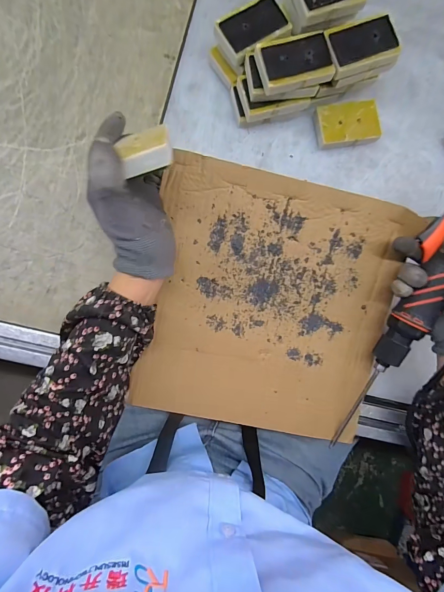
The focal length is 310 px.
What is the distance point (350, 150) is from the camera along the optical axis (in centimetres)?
42.1

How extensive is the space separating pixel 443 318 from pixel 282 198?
0.212 m

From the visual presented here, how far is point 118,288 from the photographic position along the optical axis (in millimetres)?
288

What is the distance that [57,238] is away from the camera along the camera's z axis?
37.4cm

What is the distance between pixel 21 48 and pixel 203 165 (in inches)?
11.54

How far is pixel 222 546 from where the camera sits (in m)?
0.222

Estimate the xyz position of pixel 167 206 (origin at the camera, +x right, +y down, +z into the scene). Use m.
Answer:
(-0.059, -0.097, 0.336)

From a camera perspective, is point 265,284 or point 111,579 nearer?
point 111,579

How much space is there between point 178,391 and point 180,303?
10.7cm

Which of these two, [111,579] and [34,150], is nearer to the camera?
[111,579]

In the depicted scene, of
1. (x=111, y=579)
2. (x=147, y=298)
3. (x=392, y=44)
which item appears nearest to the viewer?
(x=111, y=579)

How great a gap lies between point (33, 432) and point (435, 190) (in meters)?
0.546

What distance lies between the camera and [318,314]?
1.220 feet

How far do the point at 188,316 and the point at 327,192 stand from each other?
20.6 cm

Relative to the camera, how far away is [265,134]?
0.412 meters

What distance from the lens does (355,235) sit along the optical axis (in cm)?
35.1

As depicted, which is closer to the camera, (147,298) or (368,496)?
(147,298)

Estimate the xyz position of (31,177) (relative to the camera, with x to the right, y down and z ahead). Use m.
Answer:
(-0.230, -0.143, 0.377)

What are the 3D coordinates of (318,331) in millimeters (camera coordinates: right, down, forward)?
(115, 43, 374)

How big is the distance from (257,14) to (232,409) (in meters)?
0.470

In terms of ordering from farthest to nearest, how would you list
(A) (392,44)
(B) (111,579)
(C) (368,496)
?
(C) (368,496) → (A) (392,44) → (B) (111,579)

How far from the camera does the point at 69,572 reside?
0.194 m

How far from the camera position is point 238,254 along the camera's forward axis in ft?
1.148
